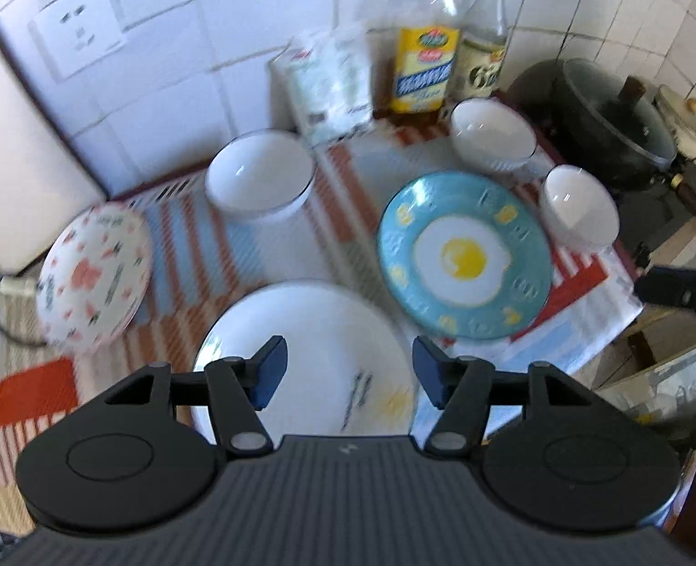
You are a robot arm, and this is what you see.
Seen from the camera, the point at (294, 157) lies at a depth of 363 millimetres.
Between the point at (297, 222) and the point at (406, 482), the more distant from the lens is the point at (297, 222).
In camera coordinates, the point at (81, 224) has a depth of 357 millimetres.
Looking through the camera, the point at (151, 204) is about 393 millimetres away.
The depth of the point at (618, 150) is 351 millimetres.
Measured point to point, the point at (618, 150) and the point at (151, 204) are 674 millimetres apart.
